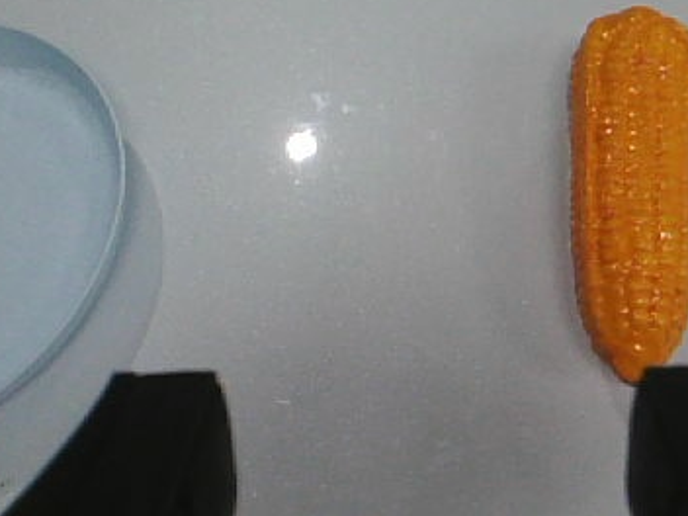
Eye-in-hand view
Prompt: Need depth of point (149, 155) from the camera. (Unit: m)
Response: 0.397 m

Prompt: Tell me how far into the scene point (536, 346) sits, measured from the camera. (Unit: m)
Response: 0.337 m

Prompt: camera distance: point (382, 34) less than point (262, 395)? Write 1 for yes and 0 for no.
Response: 0

Prompt: Checking: how far is point (36, 155) from my camera right now, in m?
Response: 0.404 m

